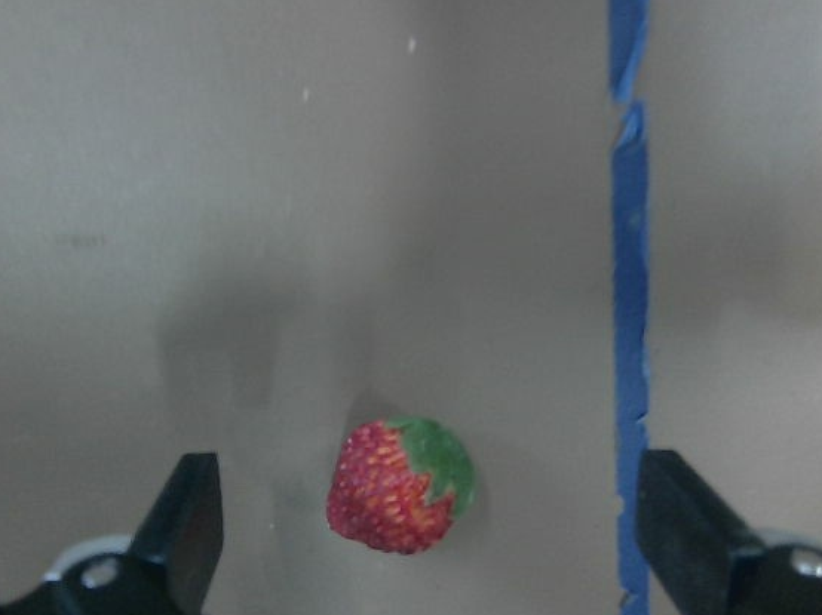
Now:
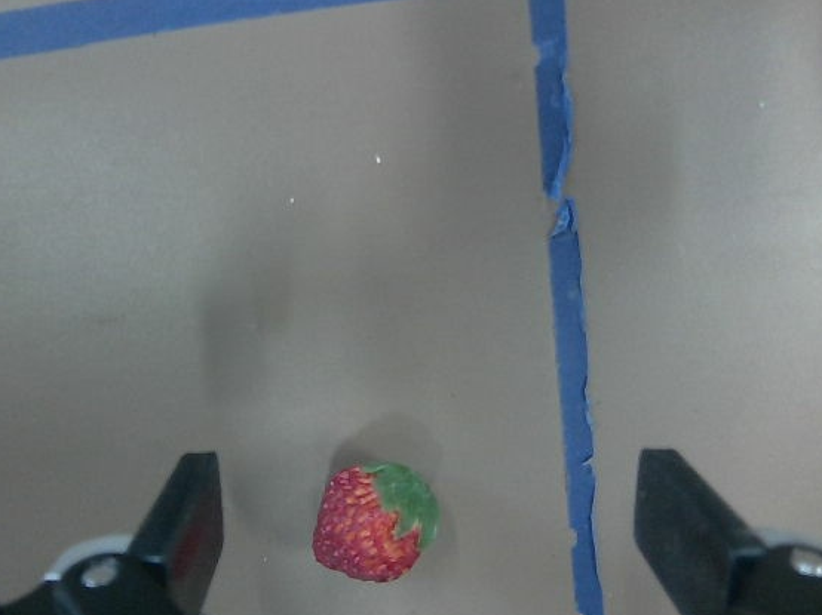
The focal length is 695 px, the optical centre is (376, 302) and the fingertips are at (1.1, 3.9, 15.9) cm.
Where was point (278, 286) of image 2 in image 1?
[287, 208]
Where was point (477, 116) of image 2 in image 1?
out of view
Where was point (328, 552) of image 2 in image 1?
[345, 519]
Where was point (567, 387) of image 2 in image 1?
[623, 332]
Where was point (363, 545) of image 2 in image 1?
[388, 512]
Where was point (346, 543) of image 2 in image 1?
[367, 509]
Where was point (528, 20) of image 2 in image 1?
out of view
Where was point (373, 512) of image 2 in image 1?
[399, 473]
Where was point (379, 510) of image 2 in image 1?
[406, 472]
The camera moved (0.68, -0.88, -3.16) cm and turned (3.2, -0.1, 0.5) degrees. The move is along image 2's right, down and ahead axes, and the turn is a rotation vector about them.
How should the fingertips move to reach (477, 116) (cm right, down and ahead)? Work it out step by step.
Match in image 1: out of view, so can't triangulate
Depth: about 18.6 cm
Right of the camera = (x - centre x) * depth / focal length = (477 - 376) * 18.6 / 695 = 2.7 cm
Down from the camera = (y - centre y) * depth / focal length = (116 - 302) * 18.6 / 695 = -5.0 cm
From the fingertips = (right, down, depth) - fingertips = (2.7, -5.0, 18.6) - (1.1, 3.9, 15.9) = (1.6, -8.9, 2.7) cm
Between the fingers? no
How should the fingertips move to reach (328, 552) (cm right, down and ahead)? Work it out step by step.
Match in image 1: (345, 519)
Lens distortion: small
Corrected for the turn = (345, 519) rotated by (-3.2, 0.1, -0.5) degrees = (348, 563)
Shift in x = 348 - 328 = 20 px
Pixels from centre = 348 - 376 = -28 px
Depth = (focal length * move right - pixels from centre * move ahead) / shift = (695 * 0.68 - (-28) * (-3.16)) / 20 = (472.6 - 88.48) / 20 = 384.12 / 20 = 19.2 cm
Right of the camera = (x - centre x) * depth / focal length = (328 - 376) * 19.2 / 695 = -1.3 cm
Down from the camera = (y - centre y) * depth / focal length = (552 - 302) * 19.2 / 695 = 6.9 cm
From the fingertips = (right, down, depth) - fingertips = (-1.3, 6.9, 19.2) - (1.1, 3.9, 15.9) = (-2.4, 3.0, 3.3) cm
Between the fingers? no
